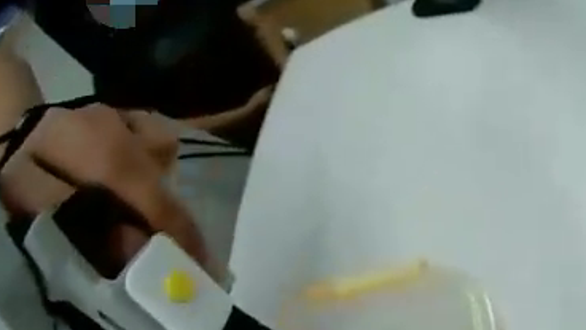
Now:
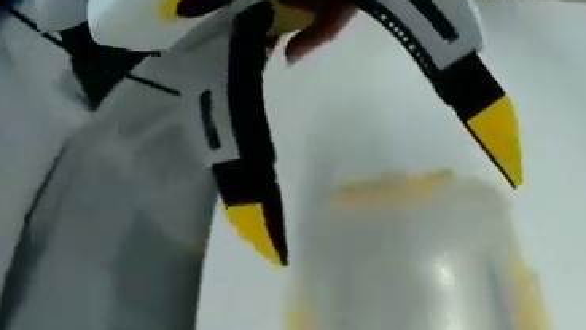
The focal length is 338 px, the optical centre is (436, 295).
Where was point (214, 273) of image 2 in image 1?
out of view
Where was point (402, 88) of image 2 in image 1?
[408, 105]
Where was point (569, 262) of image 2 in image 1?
out of view
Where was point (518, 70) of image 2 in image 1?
[542, 65]
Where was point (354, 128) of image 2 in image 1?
[356, 164]
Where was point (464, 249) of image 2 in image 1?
[468, 321]
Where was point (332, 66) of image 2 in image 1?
[337, 84]
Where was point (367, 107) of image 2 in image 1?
[370, 135]
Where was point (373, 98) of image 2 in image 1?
[377, 121]
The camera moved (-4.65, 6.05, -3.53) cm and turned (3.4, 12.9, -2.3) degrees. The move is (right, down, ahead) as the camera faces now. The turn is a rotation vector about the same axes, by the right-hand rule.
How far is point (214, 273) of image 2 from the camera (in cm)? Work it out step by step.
In image 1: out of view, so can't triangulate
Depth: about 24.9 cm
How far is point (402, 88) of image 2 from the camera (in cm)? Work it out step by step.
In image 1: (408, 105)
Lens distortion: too large to triangulate
Depth: about 31.8 cm
